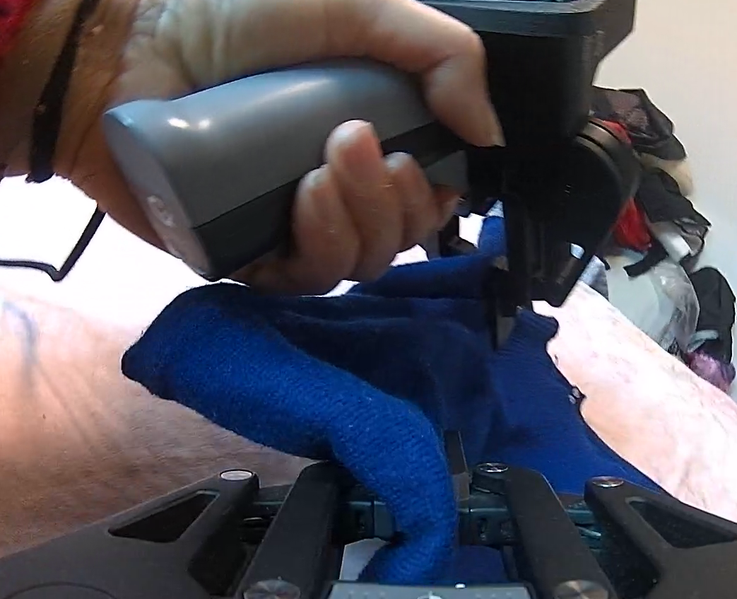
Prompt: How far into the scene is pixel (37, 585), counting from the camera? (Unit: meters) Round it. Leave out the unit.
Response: 0.05

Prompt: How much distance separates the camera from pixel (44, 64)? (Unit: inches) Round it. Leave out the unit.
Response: 5

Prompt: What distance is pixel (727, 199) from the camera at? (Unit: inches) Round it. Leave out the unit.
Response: 76

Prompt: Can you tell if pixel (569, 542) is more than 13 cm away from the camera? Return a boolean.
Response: False

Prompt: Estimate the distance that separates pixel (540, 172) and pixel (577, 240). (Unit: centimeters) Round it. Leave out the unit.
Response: 4

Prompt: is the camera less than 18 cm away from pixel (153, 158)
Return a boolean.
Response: True

